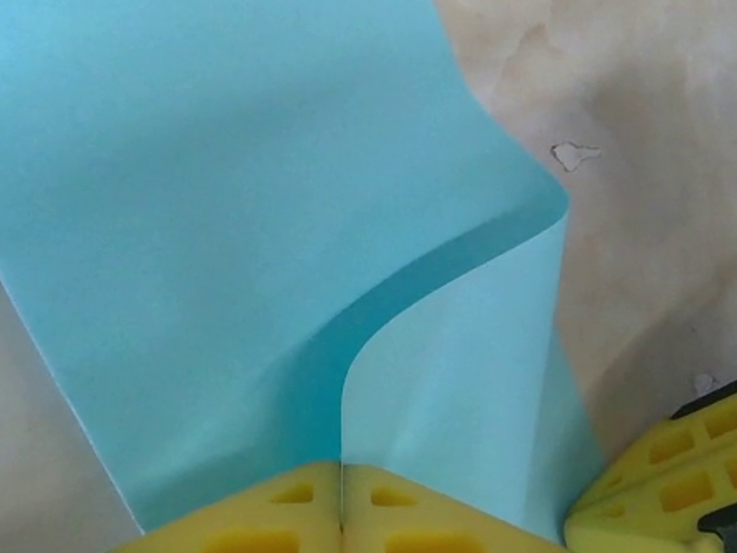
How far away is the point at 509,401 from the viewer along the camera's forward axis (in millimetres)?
136

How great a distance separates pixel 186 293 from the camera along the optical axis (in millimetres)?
103

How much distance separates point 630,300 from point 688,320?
2.4 centimetres

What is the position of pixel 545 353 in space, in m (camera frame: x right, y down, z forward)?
(0.038, 0.017, 0.144)

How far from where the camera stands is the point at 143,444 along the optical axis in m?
0.099

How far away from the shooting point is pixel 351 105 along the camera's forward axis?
0.400ft

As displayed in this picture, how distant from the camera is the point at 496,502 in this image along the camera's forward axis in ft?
0.437

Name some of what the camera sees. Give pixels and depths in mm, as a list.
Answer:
- paper (184, 156): 104 mm

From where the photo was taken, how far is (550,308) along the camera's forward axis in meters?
0.145

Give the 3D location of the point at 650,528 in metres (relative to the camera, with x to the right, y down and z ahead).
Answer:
(0.051, 0.046, 0.122)

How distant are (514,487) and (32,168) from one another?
10.8cm

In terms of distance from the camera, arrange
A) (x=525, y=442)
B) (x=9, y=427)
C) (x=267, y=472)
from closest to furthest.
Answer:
(x=9, y=427) < (x=267, y=472) < (x=525, y=442)

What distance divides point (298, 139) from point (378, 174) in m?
0.018

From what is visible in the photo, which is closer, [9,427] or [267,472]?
[9,427]

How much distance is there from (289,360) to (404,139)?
0.160 feet

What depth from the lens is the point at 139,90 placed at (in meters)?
0.101

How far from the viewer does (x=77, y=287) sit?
0.095 m

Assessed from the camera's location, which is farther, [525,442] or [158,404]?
[525,442]
